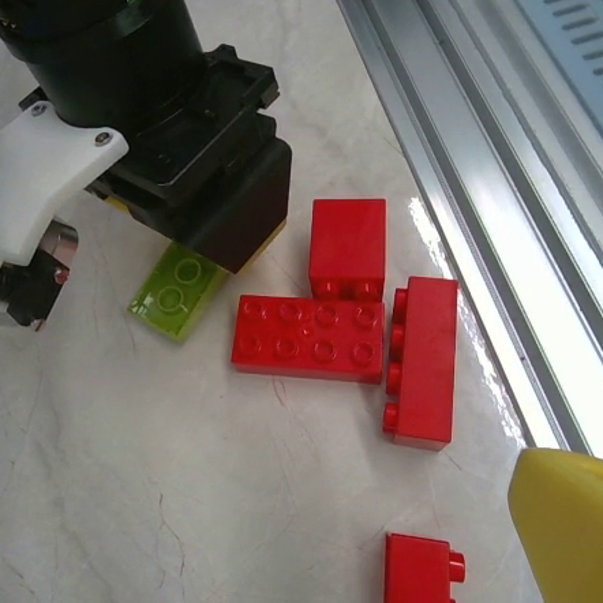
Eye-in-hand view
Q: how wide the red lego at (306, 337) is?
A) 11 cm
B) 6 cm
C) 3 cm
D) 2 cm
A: C
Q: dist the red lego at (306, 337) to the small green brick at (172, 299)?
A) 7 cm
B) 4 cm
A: A
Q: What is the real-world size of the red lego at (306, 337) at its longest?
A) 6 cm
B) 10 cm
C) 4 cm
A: A
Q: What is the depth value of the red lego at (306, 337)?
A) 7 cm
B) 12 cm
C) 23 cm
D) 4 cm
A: C
